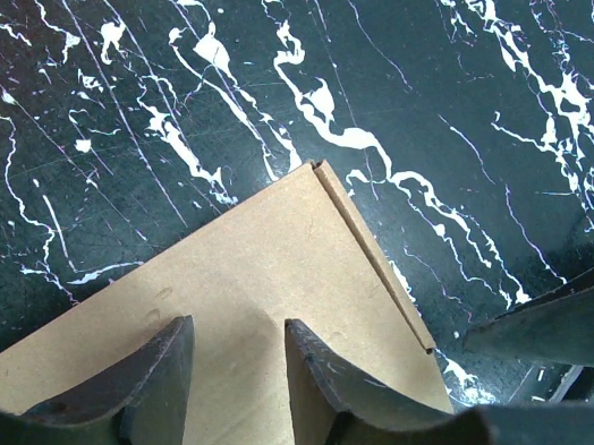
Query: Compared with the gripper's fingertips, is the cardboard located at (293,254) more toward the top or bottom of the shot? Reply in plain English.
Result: The cardboard located at (293,254) is nearer the top of the shot than the gripper's fingertips.
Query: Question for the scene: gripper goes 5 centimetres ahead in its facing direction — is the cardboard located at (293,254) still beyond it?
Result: Nope.
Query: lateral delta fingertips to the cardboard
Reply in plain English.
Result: For the cardboard: 2.0 centimetres to the right.
